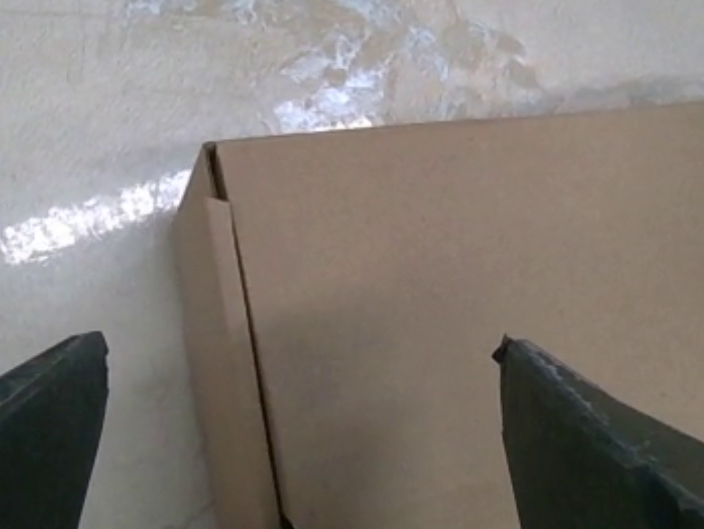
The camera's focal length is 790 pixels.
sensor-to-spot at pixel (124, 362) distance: 22.2 cm
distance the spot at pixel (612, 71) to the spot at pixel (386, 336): 17.0 cm
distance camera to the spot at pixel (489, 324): 20.2 cm
